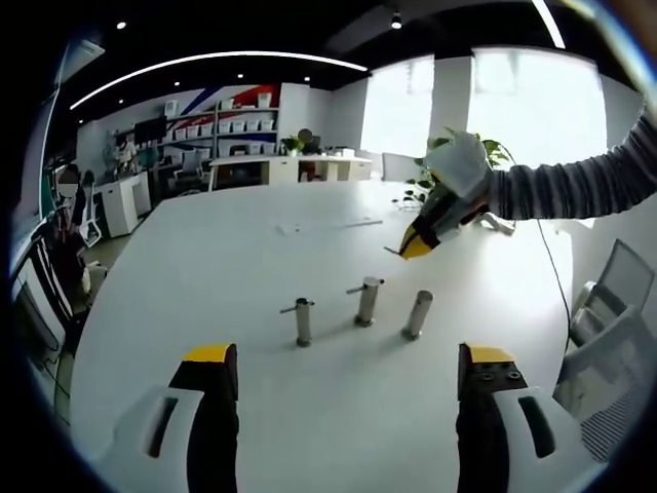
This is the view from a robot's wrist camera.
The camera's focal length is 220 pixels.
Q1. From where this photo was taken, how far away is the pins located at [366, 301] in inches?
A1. 9.9 inches

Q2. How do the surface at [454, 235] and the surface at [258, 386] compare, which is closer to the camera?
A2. the surface at [258, 386]

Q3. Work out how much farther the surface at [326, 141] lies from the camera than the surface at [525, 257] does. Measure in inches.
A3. 186.6 inches

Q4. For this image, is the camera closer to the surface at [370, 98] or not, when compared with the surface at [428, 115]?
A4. no

